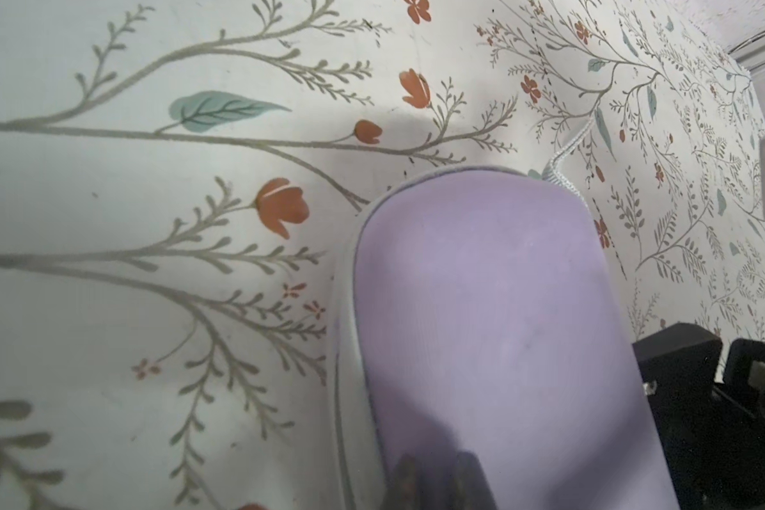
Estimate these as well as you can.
Operator: Which way and how far, horizontally and vertically, to line the fingers up with the lilac fabric at (491,334)? Reply in plain English.
Robot: Slide 1.0 centimeters to the right and 2.3 centimeters up.
Operator: With 3.8 centimeters more along my pointing direction, would I still be short of the lilac fabric at (491,334)?
Robot: no
